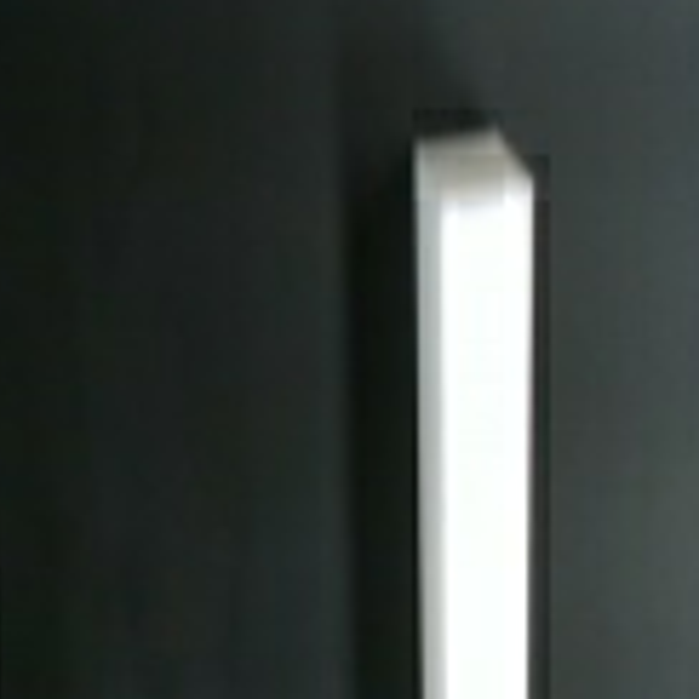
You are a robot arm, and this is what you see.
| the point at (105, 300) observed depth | 9 inches |
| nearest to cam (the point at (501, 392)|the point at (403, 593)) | the point at (501, 392) |
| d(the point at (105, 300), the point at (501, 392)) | 4 inches |
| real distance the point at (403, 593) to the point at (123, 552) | 3 inches |
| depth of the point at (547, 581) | 10 inches |
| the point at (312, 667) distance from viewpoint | 10 inches |
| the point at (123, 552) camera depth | 9 inches |
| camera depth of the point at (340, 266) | 9 inches |
